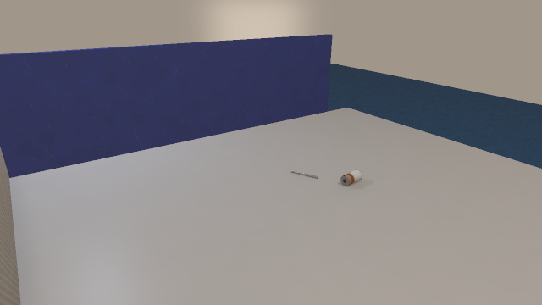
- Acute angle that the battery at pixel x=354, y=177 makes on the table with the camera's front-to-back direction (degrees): 49
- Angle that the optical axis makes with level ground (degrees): 23
